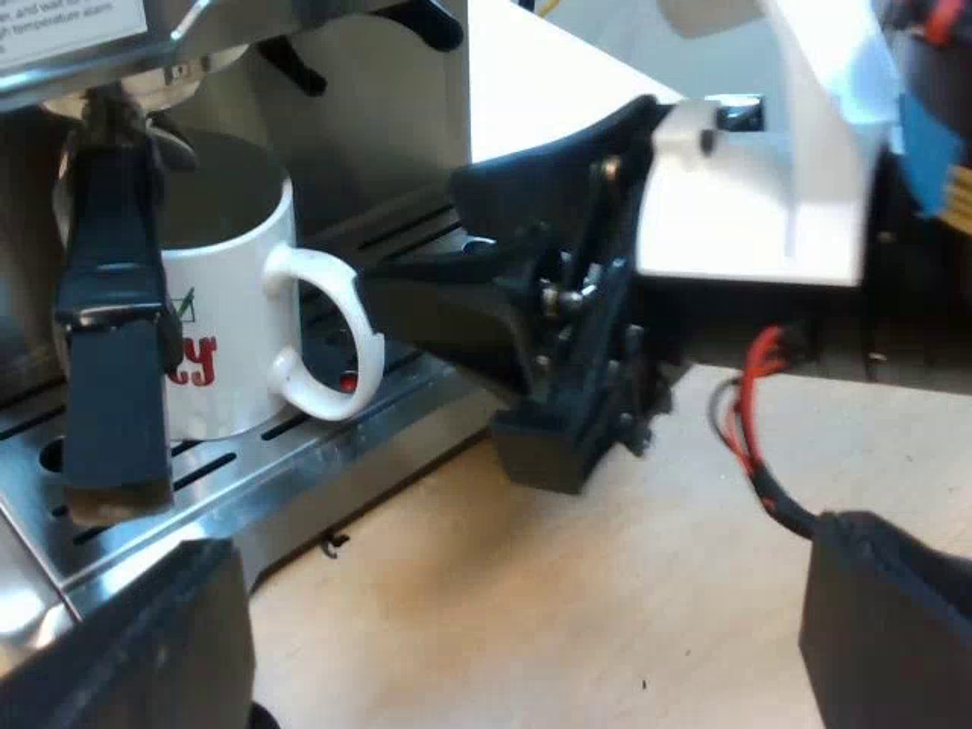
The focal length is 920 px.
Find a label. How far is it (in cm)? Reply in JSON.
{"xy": [79, 31], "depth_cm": 21.8}
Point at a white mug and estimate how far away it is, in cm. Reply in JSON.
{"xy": [234, 265], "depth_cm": 31.5}
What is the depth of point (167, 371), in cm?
21.6
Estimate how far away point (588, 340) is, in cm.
21.6
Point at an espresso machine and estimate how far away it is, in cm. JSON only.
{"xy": [353, 87], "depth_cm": 42.7}
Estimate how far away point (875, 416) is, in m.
0.51
